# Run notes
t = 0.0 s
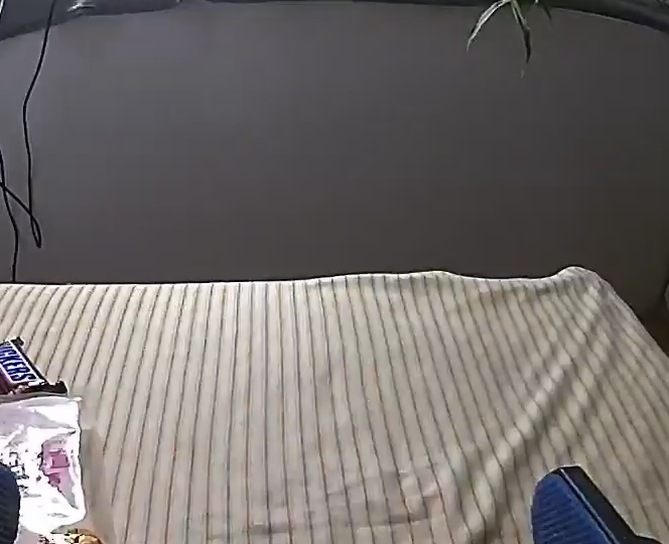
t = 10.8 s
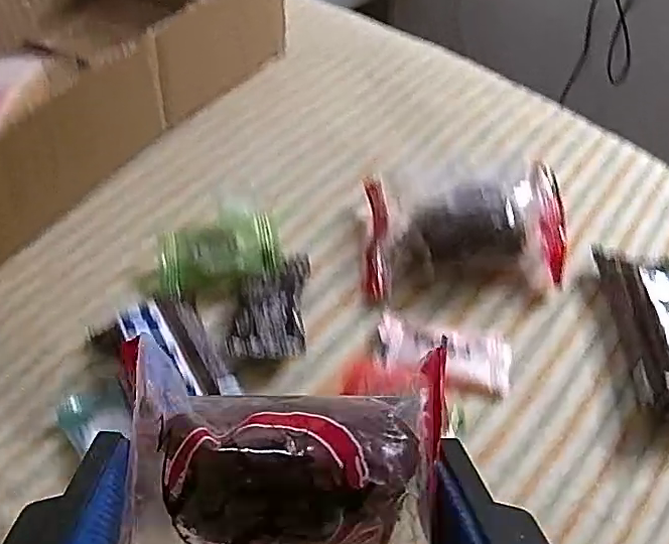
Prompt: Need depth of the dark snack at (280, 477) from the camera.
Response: 0.092m

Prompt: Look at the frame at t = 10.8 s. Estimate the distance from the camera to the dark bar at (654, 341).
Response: 0.203m

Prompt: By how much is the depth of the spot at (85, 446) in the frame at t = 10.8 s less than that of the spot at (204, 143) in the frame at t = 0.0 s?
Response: 0.507m

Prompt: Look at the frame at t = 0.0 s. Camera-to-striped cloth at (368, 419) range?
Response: 0.327m

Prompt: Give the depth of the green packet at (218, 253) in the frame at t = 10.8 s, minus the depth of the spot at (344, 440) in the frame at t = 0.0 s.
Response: -0.081m

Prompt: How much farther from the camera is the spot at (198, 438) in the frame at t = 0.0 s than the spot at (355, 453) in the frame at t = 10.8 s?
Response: 0.213m

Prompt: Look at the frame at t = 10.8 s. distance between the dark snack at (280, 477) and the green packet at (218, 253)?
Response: 0.149m

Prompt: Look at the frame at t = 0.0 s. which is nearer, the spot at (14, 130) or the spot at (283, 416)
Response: the spot at (283, 416)

